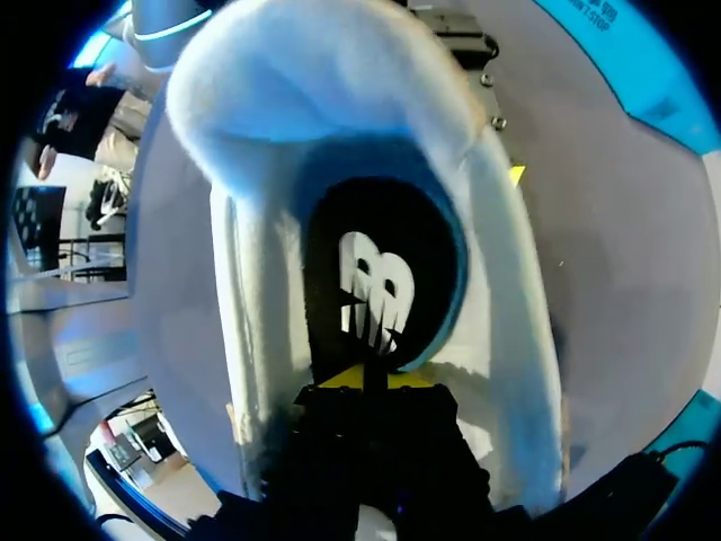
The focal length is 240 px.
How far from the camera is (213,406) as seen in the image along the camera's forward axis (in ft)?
0.57

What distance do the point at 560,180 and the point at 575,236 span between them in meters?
0.04

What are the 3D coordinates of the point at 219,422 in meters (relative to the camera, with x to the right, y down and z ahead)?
(-0.165, 0.153, 0.174)

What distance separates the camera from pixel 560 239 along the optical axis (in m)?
0.11

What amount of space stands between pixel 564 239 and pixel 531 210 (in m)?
0.03

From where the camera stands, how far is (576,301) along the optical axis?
4.28 inches

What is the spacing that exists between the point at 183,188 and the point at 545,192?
0.30 meters

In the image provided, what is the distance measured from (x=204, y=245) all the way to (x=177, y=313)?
3.36 inches

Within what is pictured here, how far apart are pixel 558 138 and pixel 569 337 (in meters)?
0.13

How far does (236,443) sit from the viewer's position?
0.17 meters

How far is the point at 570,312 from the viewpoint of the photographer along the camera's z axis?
0.11 meters

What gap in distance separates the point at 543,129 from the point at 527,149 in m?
0.03

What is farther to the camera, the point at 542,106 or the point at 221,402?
the point at 221,402

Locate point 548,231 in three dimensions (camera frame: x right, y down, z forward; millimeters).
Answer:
(100, -27, 111)

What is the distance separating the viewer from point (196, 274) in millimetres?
162

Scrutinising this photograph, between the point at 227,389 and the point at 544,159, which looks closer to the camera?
the point at 544,159

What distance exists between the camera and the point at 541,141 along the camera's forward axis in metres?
0.11

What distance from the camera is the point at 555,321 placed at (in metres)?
0.11

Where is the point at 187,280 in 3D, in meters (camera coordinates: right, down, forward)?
(-0.171, 0.003, 0.165)

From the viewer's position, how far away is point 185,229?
0.16 meters

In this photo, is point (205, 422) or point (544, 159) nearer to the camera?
point (544, 159)
